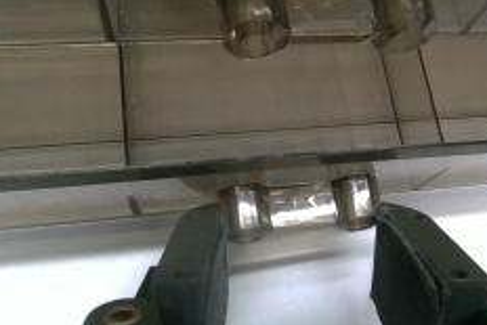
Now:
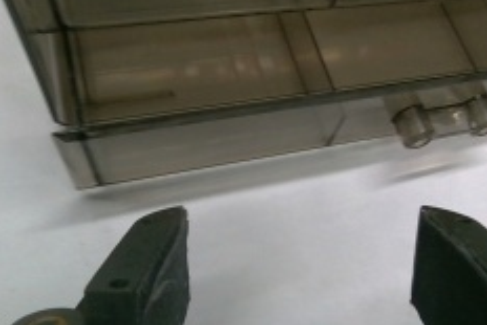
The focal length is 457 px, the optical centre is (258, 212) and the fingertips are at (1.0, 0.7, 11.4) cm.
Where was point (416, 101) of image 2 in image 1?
[255, 179]
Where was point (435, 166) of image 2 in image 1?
[303, 253]
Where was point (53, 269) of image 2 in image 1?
out of view
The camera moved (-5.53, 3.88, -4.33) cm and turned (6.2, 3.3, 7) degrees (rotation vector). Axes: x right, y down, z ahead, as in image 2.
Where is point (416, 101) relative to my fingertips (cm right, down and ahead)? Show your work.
Same point in image 1: (255, 179)
Lens distortion: small
Without the rotation = (255, 179) rotated by (-6.2, -3.3, -7) degrees = (228, 231)
Disparity in x = 228 - 416 = -188 px
Pixels from centre = 228 - 258 = -30 px
Depth = (focal length * move right - pixels from centre * move ahead) / disparity = (457 * (-5.53) - (-30) * (-4.33)) / (-188) = (-2527.21 - 129.9) / (-188) = -2657.11 / (-188) = 14.1 cm
Right of the camera = (x - centre x) * depth / focal length = (416 - 258) * 14.1 / 457 = 4.9 cm
Down from the camera = (y - centre y) * depth / focal length = (101 - 212) * 14.1 / 457 = -3.4 cm
From the fingertips = (right, down, depth) - fingertips = (4.9, -3.4, 14.1) - (1.0, 0.7, 11.4) = (3.9, -4.1, 2.7) cm
Between the fingers? no
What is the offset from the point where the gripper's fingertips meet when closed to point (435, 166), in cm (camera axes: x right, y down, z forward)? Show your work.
Same point in image 1: (303, 253)
Lens distortion: small
Without the rotation = (303, 253) rotated by (-6.2, -3.3, -7) degrees = (285, 299)
Disparity in x = 285 - 435 = -150 px
Pixels from centre = 285 - 258 = 27 px
Depth = (focal length * move right - pixels from centre * move ahead) / disparity = (457 * (-5.53) - 27 * (-4.33)) / (-150) = (-2527.21 - (-116.91)) / (-150) = -2410.3 / (-150) = 16.1 cm
Right of the camera = (x - centre x) * depth / focal length = (435 - 258) * 16.1 / 457 = 6.2 cm
Down from the camera = (y - centre y) * depth / focal length = (166 - 212) * 16.1 / 457 = -1.6 cm
From the fingertips = (right, down, depth) - fingertips = (6.2, -1.6, 16.1) - (1.0, 0.7, 11.4) = (5.2, -2.3, 4.7) cm
Between the fingers? no
